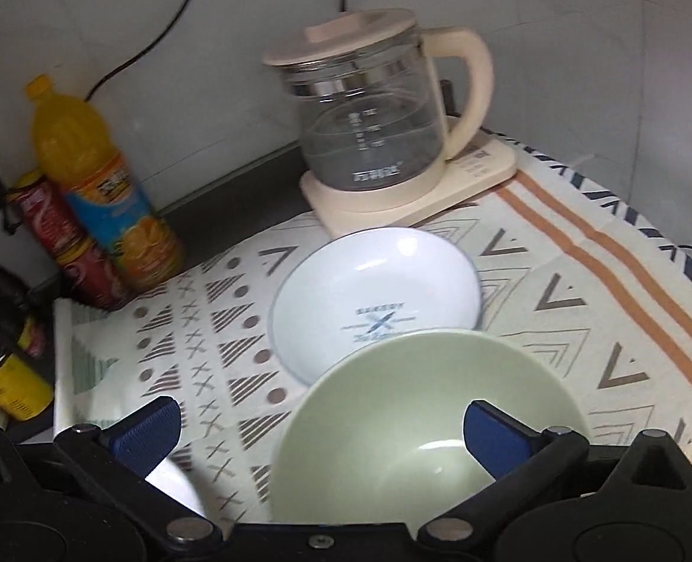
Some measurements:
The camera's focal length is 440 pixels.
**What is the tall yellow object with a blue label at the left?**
It is a plastic bottle of what looks like orange drink.

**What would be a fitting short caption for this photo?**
Gripper over dishes on a patterned tablecloth

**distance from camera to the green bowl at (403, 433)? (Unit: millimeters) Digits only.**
245

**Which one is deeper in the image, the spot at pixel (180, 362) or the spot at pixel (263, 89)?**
spot at pixel (263, 89)

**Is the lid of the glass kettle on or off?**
On

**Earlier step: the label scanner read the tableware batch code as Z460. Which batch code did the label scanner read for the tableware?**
Z460

